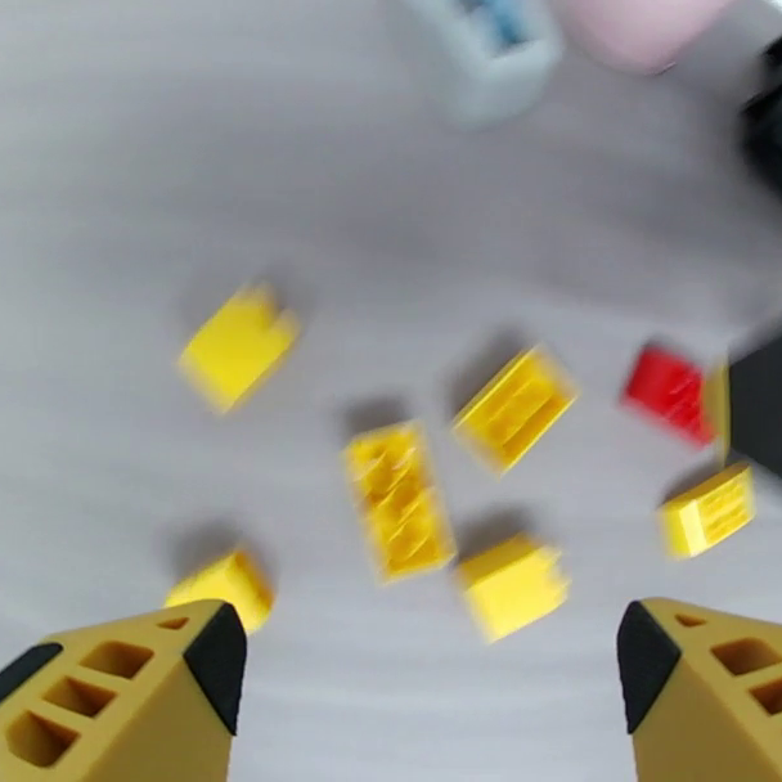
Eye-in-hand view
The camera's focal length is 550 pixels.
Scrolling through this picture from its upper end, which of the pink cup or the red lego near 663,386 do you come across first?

the pink cup

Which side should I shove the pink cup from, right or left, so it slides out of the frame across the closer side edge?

left

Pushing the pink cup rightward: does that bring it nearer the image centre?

no

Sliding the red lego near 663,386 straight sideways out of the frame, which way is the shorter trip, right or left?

right

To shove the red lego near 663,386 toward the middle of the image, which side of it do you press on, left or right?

right

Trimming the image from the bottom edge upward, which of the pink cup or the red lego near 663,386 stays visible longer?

the pink cup

